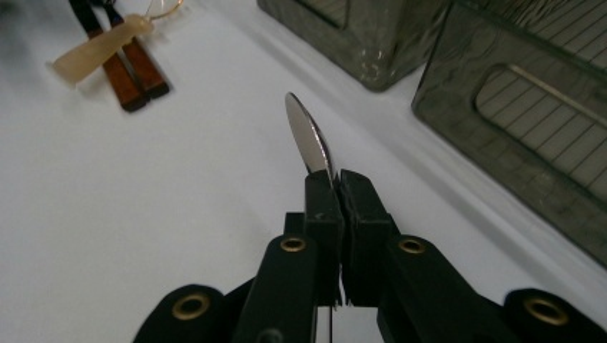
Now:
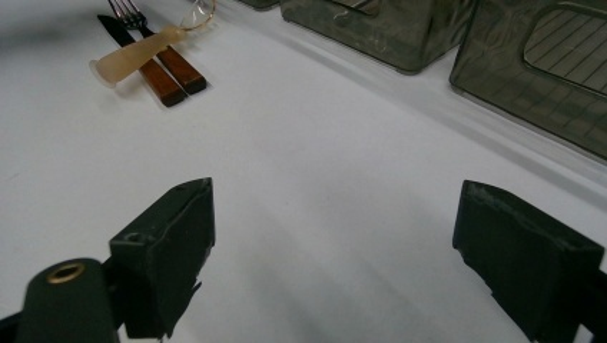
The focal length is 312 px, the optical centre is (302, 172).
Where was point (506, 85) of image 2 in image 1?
[460, 123]
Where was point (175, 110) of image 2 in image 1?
[136, 117]
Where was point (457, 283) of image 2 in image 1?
[369, 330]
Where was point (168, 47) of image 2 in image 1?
[132, 40]
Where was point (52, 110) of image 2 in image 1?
[13, 106]
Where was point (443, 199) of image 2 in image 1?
hidden
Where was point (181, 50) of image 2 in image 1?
[148, 41]
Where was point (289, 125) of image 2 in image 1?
[245, 145]
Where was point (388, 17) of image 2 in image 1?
[355, 33]
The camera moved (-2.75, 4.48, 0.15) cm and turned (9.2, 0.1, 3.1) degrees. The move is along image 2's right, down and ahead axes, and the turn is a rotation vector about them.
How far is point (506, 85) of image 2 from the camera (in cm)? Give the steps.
Same point in image 1: (460, 123)
Lens distortion: small
With the camera's turn undone = (460, 123) rotated by (-9.2, -0.1, -3.1) degrees = (456, 165)
Parallax in y = 165 - 85 = 80 px
Pixels from centre = 165 - 172 = -7 px
Depth = (focal length · move down - pixels from centre · move ahead) / parallax = (312 · 4.48 - (-7) · 0.15) / 80 = (1397.76 - (-1.05)) / 80 = 1398.81 / 80 = 17.5 cm
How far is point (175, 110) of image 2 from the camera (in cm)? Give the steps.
Same point in image 1: (136, 117)
Lens distortion: small
With the camera's turn undone = (136, 117) rotated by (-9.2, -0.1, -3.1) degrees = (136, 177)
Parallax in y = 177 - 110 = 67 px
Pixels from centre = 177 - 172 = 5 px
Depth = (focal length · move down - pixels from centre · move ahead) / parallax = (312 · 4.48 - 5 · 0.15) / 67 = (1397.76 - 0.75) / 67 = 1397.01 / 67 = 20.9 cm
